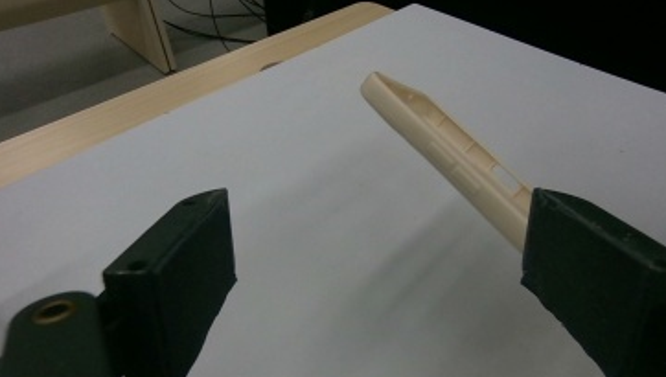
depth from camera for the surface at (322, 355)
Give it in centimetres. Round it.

The camera is 23 centimetres from the surface at (322, 355).

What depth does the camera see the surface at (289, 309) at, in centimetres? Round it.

Depth: 25 centimetres.

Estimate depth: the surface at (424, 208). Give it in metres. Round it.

That's 0.31 metres.

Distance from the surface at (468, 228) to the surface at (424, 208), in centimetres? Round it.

They're about 4 centimetres apart.

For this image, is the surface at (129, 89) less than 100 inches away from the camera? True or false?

true

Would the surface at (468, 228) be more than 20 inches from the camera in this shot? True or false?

false

